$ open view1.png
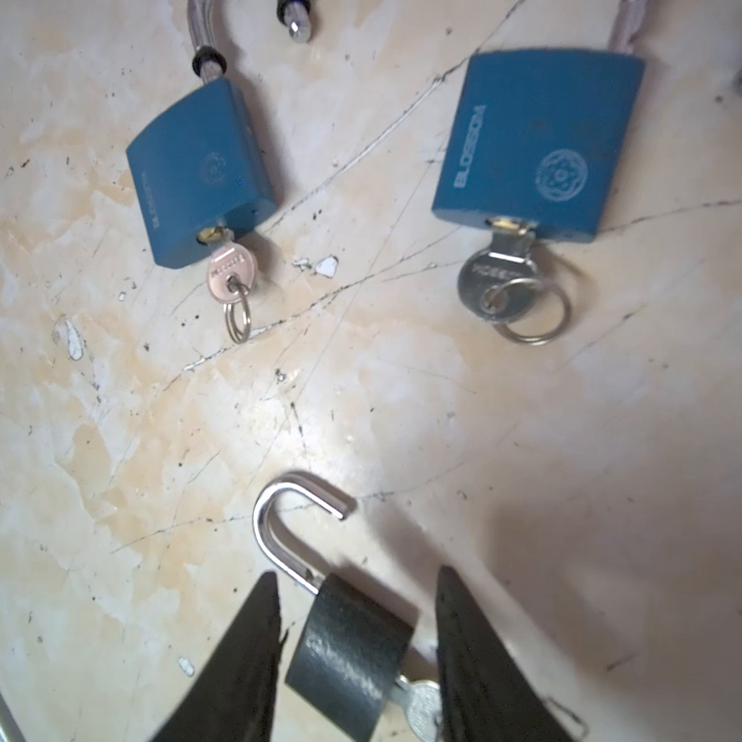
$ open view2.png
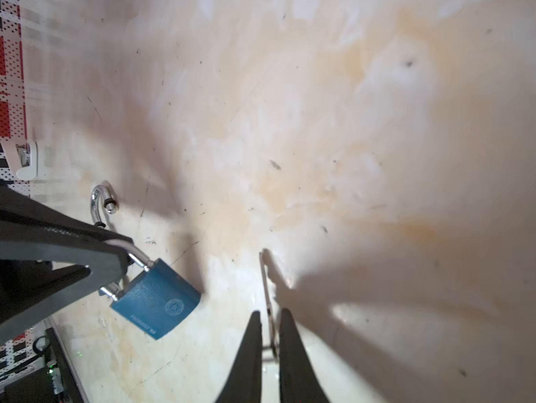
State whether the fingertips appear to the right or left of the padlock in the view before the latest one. left
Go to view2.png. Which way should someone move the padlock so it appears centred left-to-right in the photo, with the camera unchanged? right
